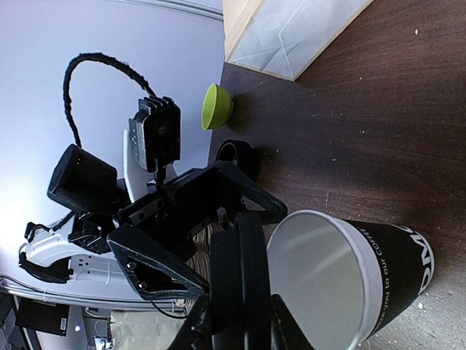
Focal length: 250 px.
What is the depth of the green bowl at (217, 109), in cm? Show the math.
Real size ≈ 9.5 cm
Opposite edges: (214, 128), (221, 87)
Size in pixels = sqrt((221 - 214)^2 + (128 - 87)^2) = 42 px
Distance = focal length * real size / size in pixels = 250 * 9.5 / 42 = 56.5 cm
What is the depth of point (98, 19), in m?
0.580
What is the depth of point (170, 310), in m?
0.770
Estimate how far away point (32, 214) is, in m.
0.569
